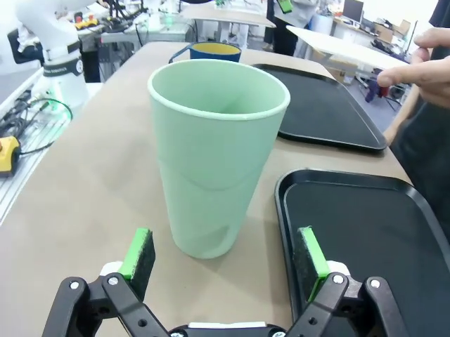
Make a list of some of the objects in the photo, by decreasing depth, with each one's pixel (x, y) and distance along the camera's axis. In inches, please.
- cardboard box: [385, 34], 118.7 in
- cardboard box: [404, 27], 113.1 in
- black tray: [320, 109], 19.8 in
- blue mug: [207, 50], 15.1 in
- black tray: [377, 226], 11.1 in
- light green plastic cup: [216, 123], 4.7 in

